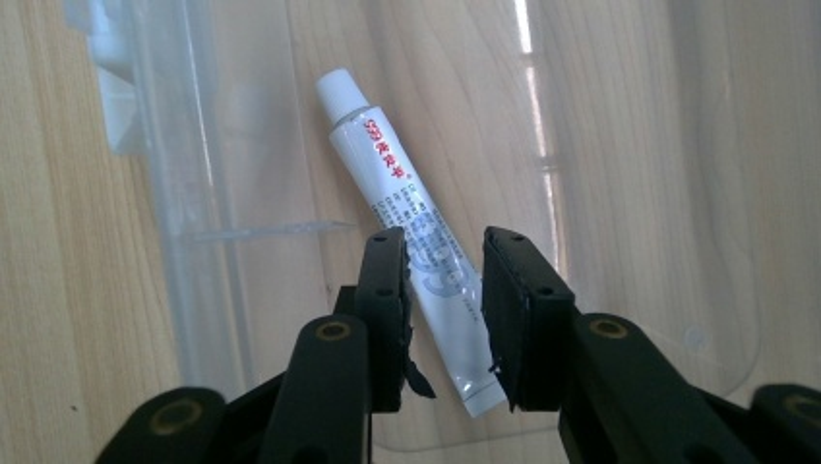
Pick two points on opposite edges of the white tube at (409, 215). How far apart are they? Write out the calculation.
Physical size: about 13.5 cm
Edges: (336, 71), (503, 401)
Size in pixels = sqrt((503 - 336)^2 + (401 - 71)^2) = 370 px
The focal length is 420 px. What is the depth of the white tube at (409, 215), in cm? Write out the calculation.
Depth = focal length * physical size / size in pixels = 420 * 13.5 / 370 = 15.3 cm
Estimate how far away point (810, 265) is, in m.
0.172
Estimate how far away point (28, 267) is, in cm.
15.9
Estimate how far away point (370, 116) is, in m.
0.142
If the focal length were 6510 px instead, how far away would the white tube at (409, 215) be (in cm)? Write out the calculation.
Depth = focal length * physical size / size in pixels = 6510 * 13.5 / 370 = 237.5 cm
